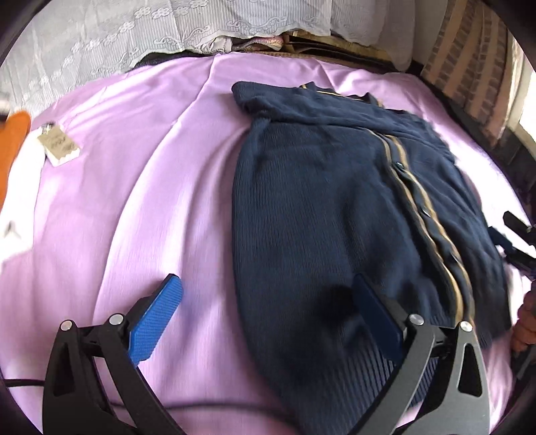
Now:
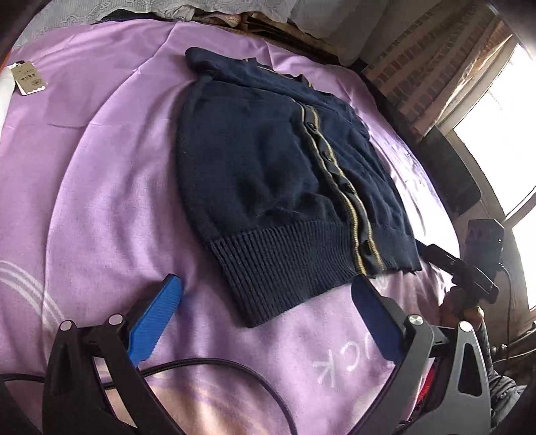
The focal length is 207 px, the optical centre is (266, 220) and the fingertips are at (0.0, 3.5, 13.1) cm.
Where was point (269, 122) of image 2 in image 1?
[349, 174]
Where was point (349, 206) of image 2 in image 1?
[454, 287]
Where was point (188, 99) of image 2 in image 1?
[242, 160]
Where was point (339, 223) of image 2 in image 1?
[441, 316]
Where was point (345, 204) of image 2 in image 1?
[450, 286]
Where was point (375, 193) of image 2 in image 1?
[476, 247]
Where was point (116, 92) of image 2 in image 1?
[154, 157]
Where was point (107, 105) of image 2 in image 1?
[143, 179]
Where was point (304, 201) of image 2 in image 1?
[404, 297]
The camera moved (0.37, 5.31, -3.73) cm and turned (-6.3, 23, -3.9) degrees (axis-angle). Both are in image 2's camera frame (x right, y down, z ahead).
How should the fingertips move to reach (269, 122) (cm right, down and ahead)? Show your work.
Same point in image 1: (349, 174)
Lens distortion: too large to triangulate
Depth ≈ 20.4 cm
Right of the camera ≈ 0.3 cm
Down from the camera ≈ -10.5 cm
From the fingertips = (right, down, depth) − fingertips = (0.3, -10.5, 20.4) − (0.0, 3.5, 13.1) = (0.3, -14.0, 7.3) cm
Would closing now pinch that exact spot? no
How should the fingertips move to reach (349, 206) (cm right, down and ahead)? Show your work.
Same point in image 1: (454, 287)
Lens distortion: too large to triangulate
Depth ≈ 17.6 cm
Right of the camera ≈ 7.6 cm
Down from the camera ≈ -1.3 cm
From the fingertips = (right, down, depth) − fingertips = (7.6, -1.3, 17.6) − (0.0, 3.5, 13.1) = (7.6, -4.8, 4.5) cm
Would closing now pinch that exact spot? no
